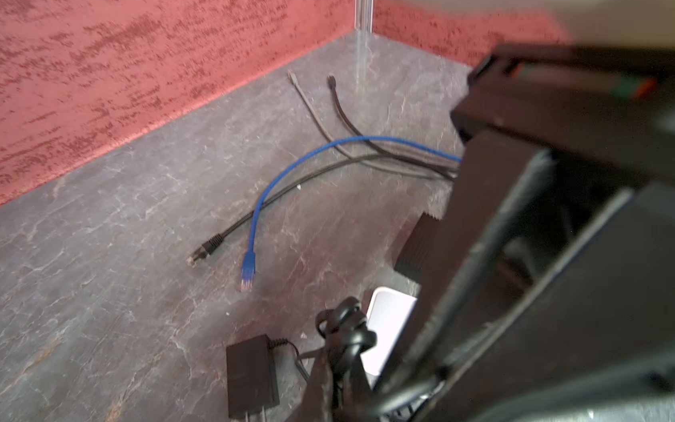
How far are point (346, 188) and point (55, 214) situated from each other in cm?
38.7

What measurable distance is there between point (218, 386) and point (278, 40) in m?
0.599

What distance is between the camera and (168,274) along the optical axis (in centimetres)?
30.0

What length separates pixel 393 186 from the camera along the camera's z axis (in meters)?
0.367

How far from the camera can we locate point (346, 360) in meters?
0.077

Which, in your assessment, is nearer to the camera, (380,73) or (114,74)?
(114,74)

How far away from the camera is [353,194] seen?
0.362 meters

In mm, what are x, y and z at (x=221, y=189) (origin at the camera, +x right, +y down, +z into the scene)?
(-160, -28, 373)

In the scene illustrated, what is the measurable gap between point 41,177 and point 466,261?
595 millimetres

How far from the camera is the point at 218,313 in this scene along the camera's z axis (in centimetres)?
27.3

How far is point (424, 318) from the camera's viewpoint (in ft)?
0.239

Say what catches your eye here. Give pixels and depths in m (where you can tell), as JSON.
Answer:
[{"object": "black cable", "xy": [209, 248]}, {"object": "power adapter", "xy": [252, 380], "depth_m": 0.219}, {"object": "blue cable", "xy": [288, 171]}]

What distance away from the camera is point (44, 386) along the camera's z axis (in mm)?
239

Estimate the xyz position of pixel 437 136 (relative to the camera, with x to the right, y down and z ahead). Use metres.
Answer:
(0.158, -0.111, 0.428)

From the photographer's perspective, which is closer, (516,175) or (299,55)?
(516,175)

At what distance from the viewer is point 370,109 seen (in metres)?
0.477

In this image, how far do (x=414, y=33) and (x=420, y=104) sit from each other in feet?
0.985

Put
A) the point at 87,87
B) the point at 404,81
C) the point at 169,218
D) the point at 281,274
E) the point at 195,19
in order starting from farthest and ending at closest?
the point at 404,81 → the point at 195,19 → the point at 87,87 → the point at 169,218 → the point at 281,274
